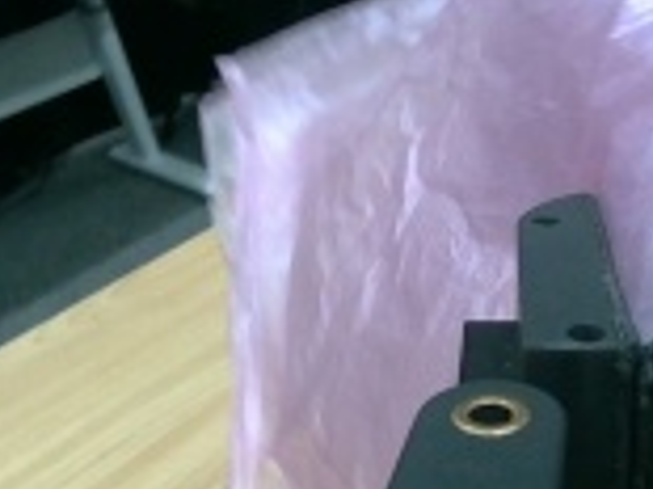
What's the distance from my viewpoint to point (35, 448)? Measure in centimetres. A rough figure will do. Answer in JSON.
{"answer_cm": 45}
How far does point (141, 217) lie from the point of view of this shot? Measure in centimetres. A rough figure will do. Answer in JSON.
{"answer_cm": 210}
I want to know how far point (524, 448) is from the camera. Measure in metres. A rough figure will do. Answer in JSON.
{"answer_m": 0.07}
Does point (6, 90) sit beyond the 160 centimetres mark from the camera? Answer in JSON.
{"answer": true}
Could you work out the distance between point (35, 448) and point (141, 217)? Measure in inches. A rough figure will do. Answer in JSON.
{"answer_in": 66}
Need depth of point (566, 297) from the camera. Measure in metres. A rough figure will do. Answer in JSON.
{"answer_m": 0.09}
